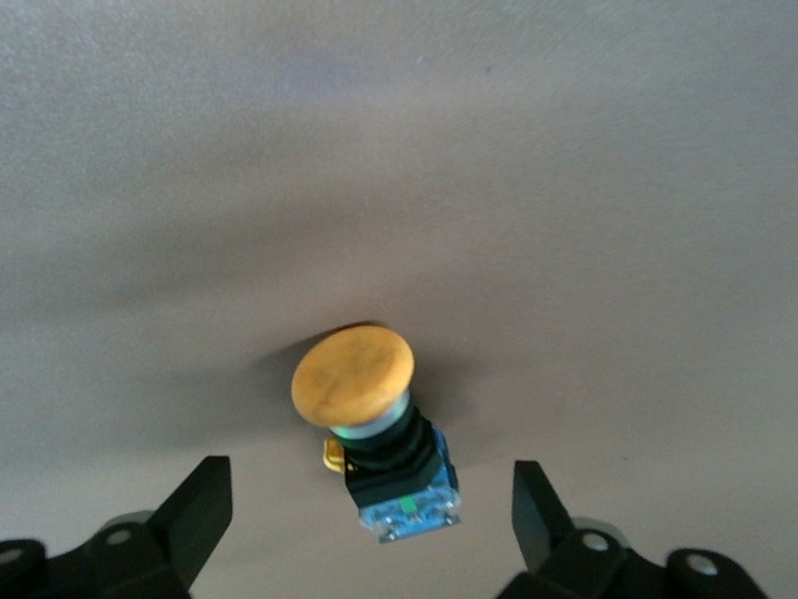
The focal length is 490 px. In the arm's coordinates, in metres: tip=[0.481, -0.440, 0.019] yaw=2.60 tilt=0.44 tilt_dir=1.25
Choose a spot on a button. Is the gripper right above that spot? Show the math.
Button: at (374, 436)
Where the gripper would land: (372, 487)
Error right in the picture: about 0.002 m
Error up in the picture: about 0.024 m
Picture right, in the arm's axes = (cos(yaw), sin(yaw)) = (cos(2.60), sin(2.60)) = (-0.857, 0.516)
Picture up, in the arm's axes = (-sin(yaw), cos(yaw)) = (-0.516, -0.857)
Move = error right * picture right + error up * picture up = 0.002 * (-0.857, 0.516) + 0.024 * (-0.516, -0.857) = (-0.014, -0.020) m
Target = tip + move = (0.481, -0.440) + (-0.014, -0.020) = (0.467, -0.460) m
Length of the move = sqrt((-0.014)^2 + (-0.020)^2) = 0.024 m
Lined up (within 0.02 m)? 0.024 >= 0.02, so no
